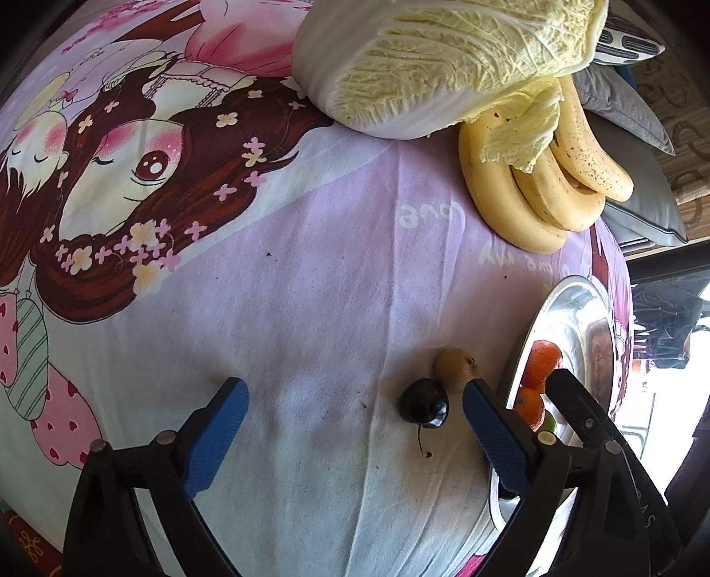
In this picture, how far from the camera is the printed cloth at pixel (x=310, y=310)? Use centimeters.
12.7 centimeters
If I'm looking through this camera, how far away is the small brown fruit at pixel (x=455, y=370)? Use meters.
0.136 meters
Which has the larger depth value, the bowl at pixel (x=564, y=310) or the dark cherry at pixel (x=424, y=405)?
The bowl
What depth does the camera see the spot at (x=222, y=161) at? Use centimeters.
11.7 centimeters
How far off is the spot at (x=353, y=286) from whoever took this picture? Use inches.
5.3 inches
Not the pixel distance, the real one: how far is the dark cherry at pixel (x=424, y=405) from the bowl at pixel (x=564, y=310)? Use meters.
0.183 meters
